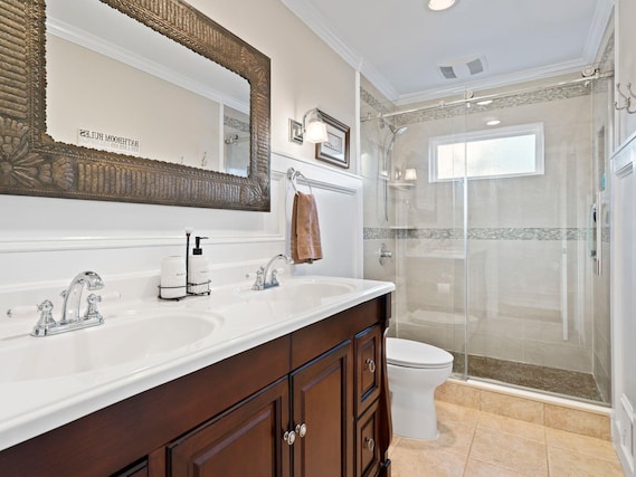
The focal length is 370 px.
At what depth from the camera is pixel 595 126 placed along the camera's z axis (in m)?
2.61

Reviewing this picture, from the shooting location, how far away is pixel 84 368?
0.81 metres

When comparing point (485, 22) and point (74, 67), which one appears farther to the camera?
point (485, 22)

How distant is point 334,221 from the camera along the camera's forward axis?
2280 mm

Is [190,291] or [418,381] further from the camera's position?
[418,381]

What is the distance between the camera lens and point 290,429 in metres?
0.99

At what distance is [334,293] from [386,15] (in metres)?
1.63

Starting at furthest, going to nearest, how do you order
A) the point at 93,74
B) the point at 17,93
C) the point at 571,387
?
1. the point at 571,387
2. the point at 93,74
3. the point at 17,93

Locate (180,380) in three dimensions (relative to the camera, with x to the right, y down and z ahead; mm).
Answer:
(-256, 264, 677)

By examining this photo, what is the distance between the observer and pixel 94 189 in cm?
102

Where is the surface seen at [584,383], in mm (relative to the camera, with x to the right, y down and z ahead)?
(1772, 971, 2543)

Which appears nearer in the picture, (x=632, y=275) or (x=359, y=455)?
(x=359, y=455)

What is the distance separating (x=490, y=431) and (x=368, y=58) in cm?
252

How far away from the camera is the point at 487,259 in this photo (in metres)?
2.98

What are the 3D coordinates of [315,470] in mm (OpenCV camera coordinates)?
(-8, 698, 1109)

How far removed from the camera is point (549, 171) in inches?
110

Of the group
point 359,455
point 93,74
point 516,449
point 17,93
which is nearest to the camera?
point 17,93

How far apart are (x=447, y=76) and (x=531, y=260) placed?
5.11 feet

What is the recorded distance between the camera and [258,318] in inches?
37.4

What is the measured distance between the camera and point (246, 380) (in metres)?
0.84

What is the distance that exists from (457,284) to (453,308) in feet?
0.65

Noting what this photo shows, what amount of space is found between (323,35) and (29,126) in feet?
5.81

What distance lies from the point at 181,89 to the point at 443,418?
2325 mm
